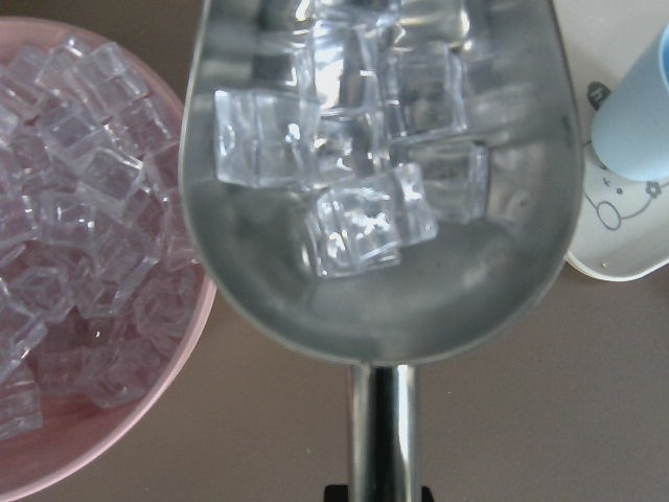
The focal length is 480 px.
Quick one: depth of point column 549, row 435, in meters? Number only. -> 0.267
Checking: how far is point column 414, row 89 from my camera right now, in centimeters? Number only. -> 13.0
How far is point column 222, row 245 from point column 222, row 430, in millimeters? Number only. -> 183
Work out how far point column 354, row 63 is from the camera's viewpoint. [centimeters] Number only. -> 13.2
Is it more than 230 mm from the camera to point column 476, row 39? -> No.
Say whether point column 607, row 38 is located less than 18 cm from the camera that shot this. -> No.
